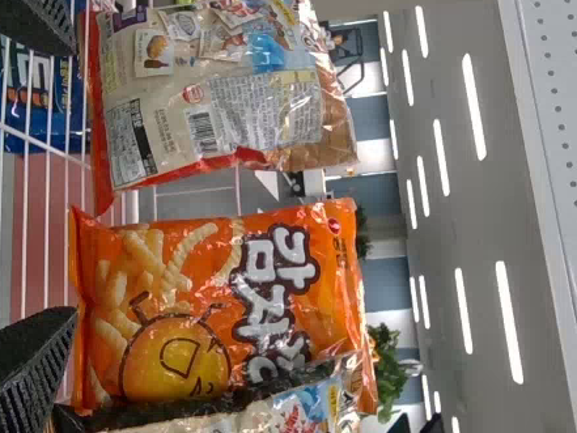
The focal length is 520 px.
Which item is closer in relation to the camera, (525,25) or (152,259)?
(152,259)

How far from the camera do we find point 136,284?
349mm

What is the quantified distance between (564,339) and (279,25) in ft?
1.07

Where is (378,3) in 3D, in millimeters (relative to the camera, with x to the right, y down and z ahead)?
(394, -934, 2194)

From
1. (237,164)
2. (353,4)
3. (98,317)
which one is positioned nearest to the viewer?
(98,317)

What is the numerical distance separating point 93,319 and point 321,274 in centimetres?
16.4

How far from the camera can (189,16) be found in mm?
394

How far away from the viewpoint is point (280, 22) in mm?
405

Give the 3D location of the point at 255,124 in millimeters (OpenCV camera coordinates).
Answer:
(-25, -70, 389)

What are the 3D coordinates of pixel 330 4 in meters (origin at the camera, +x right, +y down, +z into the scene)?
(0.183, -0.930, 2.198)

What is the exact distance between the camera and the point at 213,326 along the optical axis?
1.190 ft

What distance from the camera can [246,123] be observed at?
0.39m

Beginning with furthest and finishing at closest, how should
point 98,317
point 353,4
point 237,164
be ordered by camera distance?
point 353,4 → point 237,164 → point 98,317

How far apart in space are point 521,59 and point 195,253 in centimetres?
31.8

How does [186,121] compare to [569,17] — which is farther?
[569,17]

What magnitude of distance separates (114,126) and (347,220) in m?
0.20

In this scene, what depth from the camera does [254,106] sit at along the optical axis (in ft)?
1.27

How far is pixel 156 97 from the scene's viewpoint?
0.37m

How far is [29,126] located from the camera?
407mm

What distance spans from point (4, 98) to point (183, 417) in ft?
0.90

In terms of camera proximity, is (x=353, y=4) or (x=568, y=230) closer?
(x=568, y=230)

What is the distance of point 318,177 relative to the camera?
7878 mm

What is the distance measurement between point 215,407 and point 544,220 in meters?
0.29
